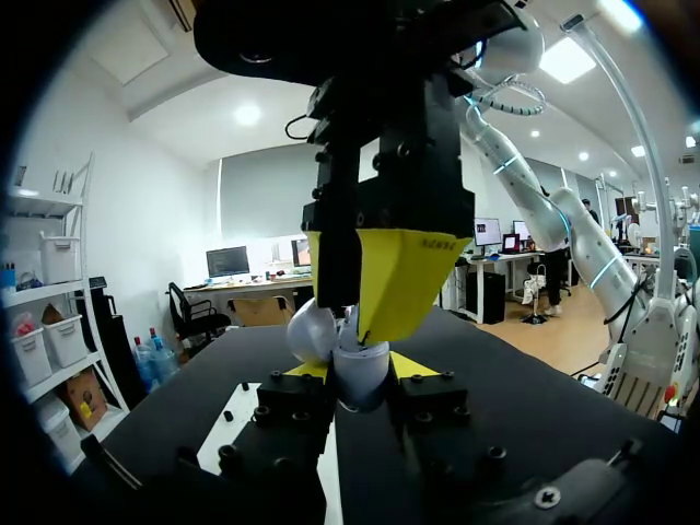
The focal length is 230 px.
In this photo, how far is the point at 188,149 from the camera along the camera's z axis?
2052mm

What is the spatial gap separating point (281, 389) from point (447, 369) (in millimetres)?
335

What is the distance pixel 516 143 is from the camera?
8.809ft

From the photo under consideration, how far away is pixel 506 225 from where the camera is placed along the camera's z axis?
3033 millimetres

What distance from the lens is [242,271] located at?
2582mm

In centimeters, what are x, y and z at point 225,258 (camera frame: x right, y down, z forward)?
(-169.4, -10.3, 254.5)

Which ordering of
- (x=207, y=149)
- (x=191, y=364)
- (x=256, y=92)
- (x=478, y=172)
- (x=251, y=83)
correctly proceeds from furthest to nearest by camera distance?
(x=478, y=172)
(x=207, y=149)
(x=256, y=92)
(x=251, y=83)
(x=191, y=364)

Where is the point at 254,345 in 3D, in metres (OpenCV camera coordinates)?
(-0.264, 0.194, 0.506)

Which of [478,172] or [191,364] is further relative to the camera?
[478,172]

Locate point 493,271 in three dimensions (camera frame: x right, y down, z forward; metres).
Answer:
(1.873, 0.069, 2.867)

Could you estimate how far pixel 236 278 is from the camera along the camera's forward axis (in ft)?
8.408

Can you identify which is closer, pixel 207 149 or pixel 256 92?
pixel 256 92

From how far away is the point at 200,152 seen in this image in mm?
2248

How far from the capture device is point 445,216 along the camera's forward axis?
2.39 inches

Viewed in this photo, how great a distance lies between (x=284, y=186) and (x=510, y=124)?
3.179 m

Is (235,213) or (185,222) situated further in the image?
(235,213)

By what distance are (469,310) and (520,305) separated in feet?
2.580

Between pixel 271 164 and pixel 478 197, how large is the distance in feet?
9.674

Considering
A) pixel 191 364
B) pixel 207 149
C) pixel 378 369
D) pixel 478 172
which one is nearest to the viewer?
pixel 378 369

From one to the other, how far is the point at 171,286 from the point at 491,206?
13.658ft

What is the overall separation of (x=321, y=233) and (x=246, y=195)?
317.1 cm

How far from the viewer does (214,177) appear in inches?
104.26

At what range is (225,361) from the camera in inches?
15.95
